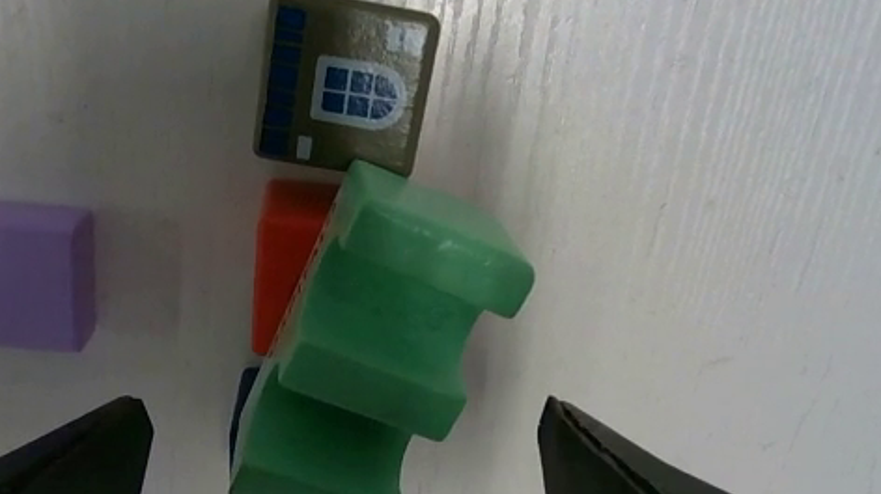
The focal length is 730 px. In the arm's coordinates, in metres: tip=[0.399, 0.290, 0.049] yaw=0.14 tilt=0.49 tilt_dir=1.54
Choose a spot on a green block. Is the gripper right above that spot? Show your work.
Green block: at (413, 261)
Spot straight below the gripper: (342, 414)
Gap right in the picture: about 0.011 m
Gap up in the picture: about 0.039 m
Picture right, in the arm's axes = (cos(yaw), sin(yaw)) = (cos(0.14), sin(0.14)) = (0.990, 0.140)
Picture up, in the arm's axes = (-sin(yaw), cos(yaw)) = (-0.140, 0.990)
Move = gap right * picture right + gap up * picture up = 0.011 * (0.990, 0.140) + 0.039 * (-0.140, 0.990) = (0.005, 0.040) m
Target = tip + move = (0.399, 0.290) + (0.005, 0.040) = (0.404, 0.330) m
Length of the move = sqrt(0.005^2 + 0.040^2) = 0.040 m
Lined up (within 0.02 m)? 0.040 >= 0.02, so no
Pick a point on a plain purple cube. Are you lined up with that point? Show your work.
Plain purple cube: at (13, 261)
Spot straight below the gripper: (342, 414)
Gap right in the picture: about -0.068 m
Gap up in the picture: about 0.027 m
Picture right, in the arm's axes = (cos(yaw), sin(yaw)) = (cos(0.14), sin(0.14)) = (0.990, 0.140)
Picture up, in the arm's axes = (-sin(yaw), cos(yaw)) = (-0.140, 0.990)
Move = gap right * picture right + gap up * picture up = -0.068 * (0.990, 0.140) + 0.027 * (-0.140, 0.990) = (-0.071, 0.017) m
Target = tip + move = (0.399, 0.290) + (-0.071, 0.017) = (0.328, 0.307) m
Length of the move = sqrt((-0.071)^2 + 0.017^2) = 0.073 m
Lined up (within 0.02 m)? 0.073 >= 0.02, so no
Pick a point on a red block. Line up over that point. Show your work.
Red block: at (295, 209)
Spot straight below the gripper: (342, 414)
Gap right in the picture: about -0.008 m
Gap up in the picture: about 0.039 m
Picture right, in the arm's axes = (cos(yaw), sin(yaw)) = (cos(0.14), sin(0.14)) = (0.990, 0.140)
Picture up, in the arm's axes = (-sin(yaw), cos(yaw)) = (-0.140, 0.990)
Move = gap right * picture right + gap up * picture up = -0.008 * (0.990, 0.140) + 0.039 * (-0.140, 0.990) = (-0.013, 0.037) m
Target = tip + move = (0.399, 0.290) + (-0.013, 0.037) = (0.386, 0.327) m
Length of the move = sqrt((-0.013)^2 + 0.037^2) = 0.039 m
Lined up to begin with (within 0.02 m)? 0.039 >= 0.02, so no
